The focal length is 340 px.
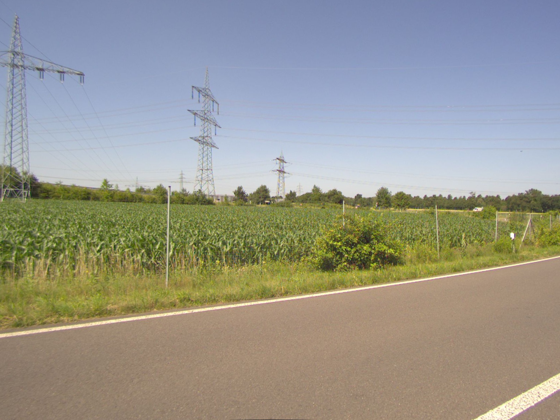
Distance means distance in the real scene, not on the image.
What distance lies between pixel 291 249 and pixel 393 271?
4585 mm

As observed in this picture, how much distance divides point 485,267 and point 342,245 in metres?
4.73

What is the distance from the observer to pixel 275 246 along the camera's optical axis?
39.7 feet

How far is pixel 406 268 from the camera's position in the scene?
9.08 m

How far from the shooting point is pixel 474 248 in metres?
14.4

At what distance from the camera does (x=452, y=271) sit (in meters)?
9.70

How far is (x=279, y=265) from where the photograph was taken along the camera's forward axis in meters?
8.57

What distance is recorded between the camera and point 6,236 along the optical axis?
9691 millimetres

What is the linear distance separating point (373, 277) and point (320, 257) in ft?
4.91

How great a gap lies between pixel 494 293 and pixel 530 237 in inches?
669

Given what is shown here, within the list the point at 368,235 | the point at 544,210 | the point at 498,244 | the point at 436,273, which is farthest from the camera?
the point at 544,210

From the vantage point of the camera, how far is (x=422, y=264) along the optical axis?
31.1ft

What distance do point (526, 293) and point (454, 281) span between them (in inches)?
57.2

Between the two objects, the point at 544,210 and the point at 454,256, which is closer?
the point at 454,256

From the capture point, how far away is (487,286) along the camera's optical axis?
7490mm

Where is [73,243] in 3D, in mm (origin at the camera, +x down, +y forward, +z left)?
(886, 9508, 5774)

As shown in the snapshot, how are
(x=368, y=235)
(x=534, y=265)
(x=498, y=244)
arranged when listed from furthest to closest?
(x=498, y=244) → (x=534, y=265) → (x=368, y=235)

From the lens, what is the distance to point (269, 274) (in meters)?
8.30

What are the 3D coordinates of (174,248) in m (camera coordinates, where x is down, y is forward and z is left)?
(1.08, 9.95, 3.08)

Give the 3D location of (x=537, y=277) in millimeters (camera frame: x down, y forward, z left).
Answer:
(1645, 8802, -6488)

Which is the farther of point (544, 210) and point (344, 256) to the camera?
point (544, 210)

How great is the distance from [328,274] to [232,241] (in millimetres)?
5138

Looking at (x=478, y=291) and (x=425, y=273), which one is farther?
(x=425, y=273)
